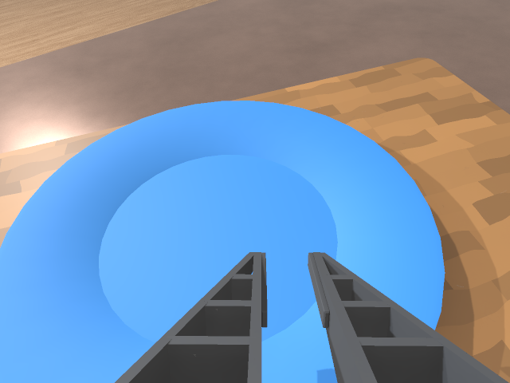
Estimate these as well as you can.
How far would the fingers have to move in a straight line to touch the plate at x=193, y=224? Round it. 8 centimeters.
Work out how far left or right the spot at x=37, y=131 is from the claw. Round it. Left by 18 centimeters.
So if I just push forward from here, do I pass within 4 centimeters of the spot at x=339, y=102? (yes/no) No.
quick one: wrist camera frame, up or down for the fingers to point at the spot at x=37, y=131 Up.
Is the spot at x=472, y=115 on the gripper's right or left side? Right.
In gripper-forward terms, how far away is the spot at x=37, y=131 from the tips? Round it. 15 centimeters.
